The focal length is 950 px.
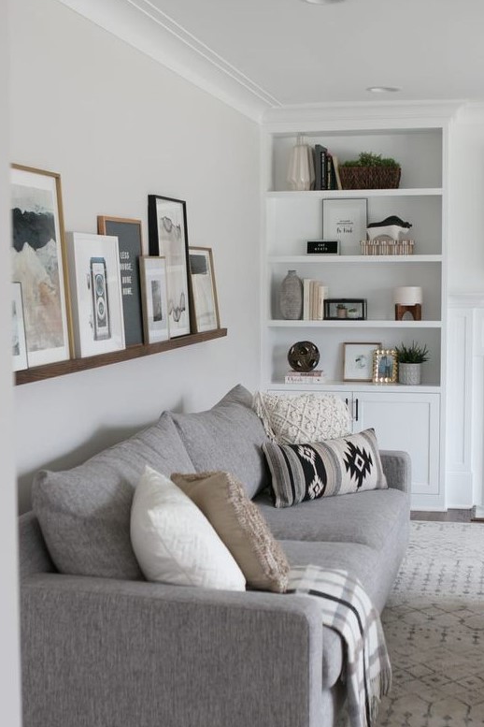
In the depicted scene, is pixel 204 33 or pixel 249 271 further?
pixel 249 271

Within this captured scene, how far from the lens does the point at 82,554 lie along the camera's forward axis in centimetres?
262

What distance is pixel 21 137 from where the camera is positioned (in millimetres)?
2954

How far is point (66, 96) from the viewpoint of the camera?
3264 millimetres

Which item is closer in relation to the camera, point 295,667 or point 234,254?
point 295,667

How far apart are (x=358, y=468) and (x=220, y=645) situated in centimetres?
199

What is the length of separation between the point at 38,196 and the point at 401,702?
2.04m

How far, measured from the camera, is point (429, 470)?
5.97m

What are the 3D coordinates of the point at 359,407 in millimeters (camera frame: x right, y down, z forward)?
(746, 279, 6038)

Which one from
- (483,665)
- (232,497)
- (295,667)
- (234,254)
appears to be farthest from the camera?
(234,254)

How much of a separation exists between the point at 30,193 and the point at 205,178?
6.70ft

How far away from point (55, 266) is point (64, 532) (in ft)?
3.01

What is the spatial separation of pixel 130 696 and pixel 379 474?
2163mm

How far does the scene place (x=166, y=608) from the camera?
7.90 feet

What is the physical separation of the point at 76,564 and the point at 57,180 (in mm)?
1277

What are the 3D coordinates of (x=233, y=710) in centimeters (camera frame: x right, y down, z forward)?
(-2, 87, 237)

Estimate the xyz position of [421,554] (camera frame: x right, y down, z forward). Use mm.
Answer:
(944, 1001, 4982)

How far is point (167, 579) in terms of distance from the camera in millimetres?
2546

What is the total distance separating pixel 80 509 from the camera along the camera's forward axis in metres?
2.61

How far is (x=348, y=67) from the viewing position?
473 cm

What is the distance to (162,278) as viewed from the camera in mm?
4100

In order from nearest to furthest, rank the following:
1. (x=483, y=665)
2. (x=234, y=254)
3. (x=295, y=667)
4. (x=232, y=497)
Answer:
(x=295, y=667)
(x=232, y=497)
(x=483, y=665)
(x=234, y=254)

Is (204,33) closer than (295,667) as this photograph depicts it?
No
